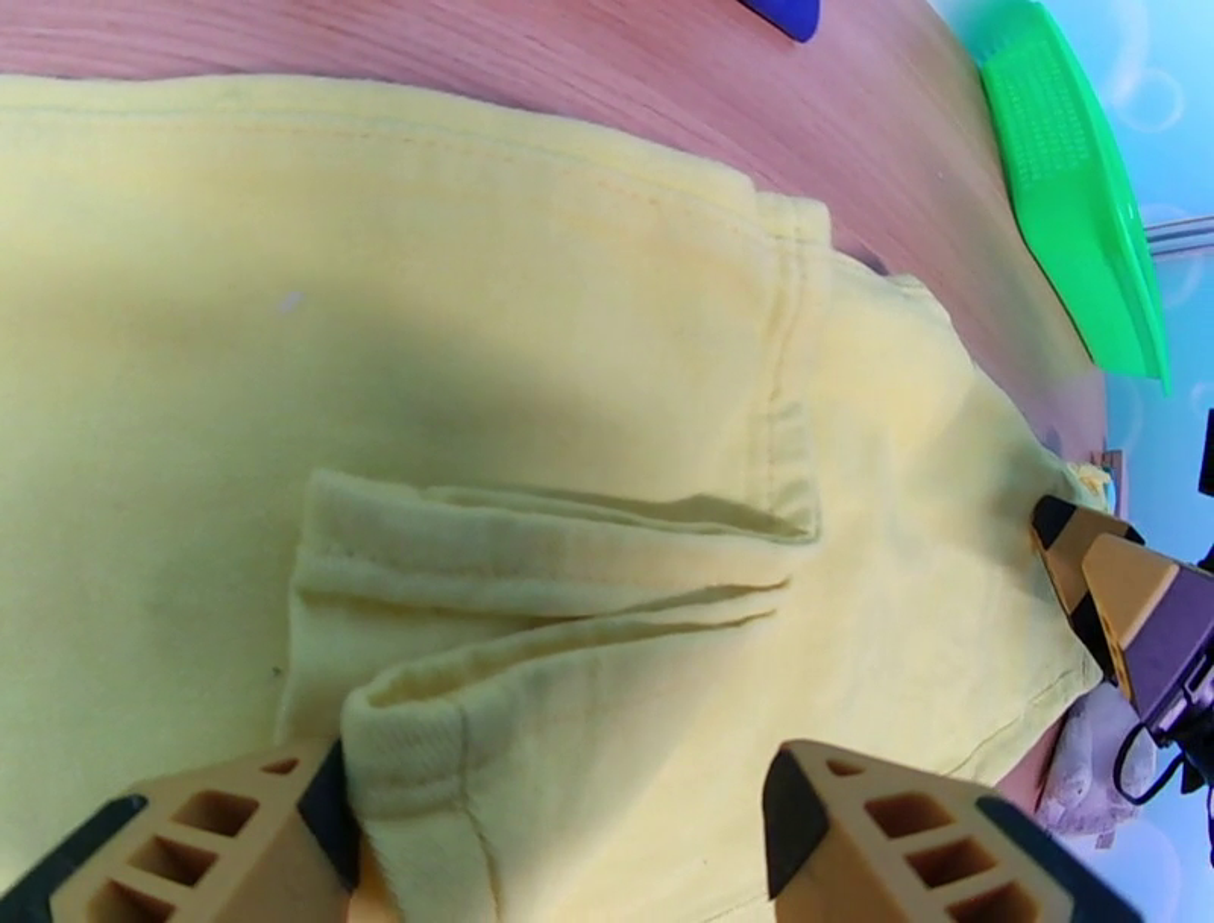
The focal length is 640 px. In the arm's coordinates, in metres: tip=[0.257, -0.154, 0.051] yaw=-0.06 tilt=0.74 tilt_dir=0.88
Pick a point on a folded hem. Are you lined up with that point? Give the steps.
Folded hem: at (410, 727)
Going straight down, the gripper lands at: (537, 749)
Error right in the image: about -0.024 m
Error up in the image: about 0.008 m
Image right, in the arm's axes = (cos(yaw), sin(yaw)) = (cos(-0.06), sin(-0.06)) = (0.998, -0.060)
Image up, in the arm's axes = (-sin(yaw), cos(yaw)) = (0.060, 0.998)
Move = error right * image right + error up * image up = -0.024 * (0.998, -0.060) + 0.008 * (0.060, 0.998) = (-0.023, 0.009) m
New position = tip + move = (0.257, -0.154) + (-0.023, 0.009) = (0.234, -0.145) m
Length of the move = sqrt((-0.023)^2 + 0.009^2) = 0.025 m
Lined up (within 0.02 m)? 0.025 >= 0.02, so no
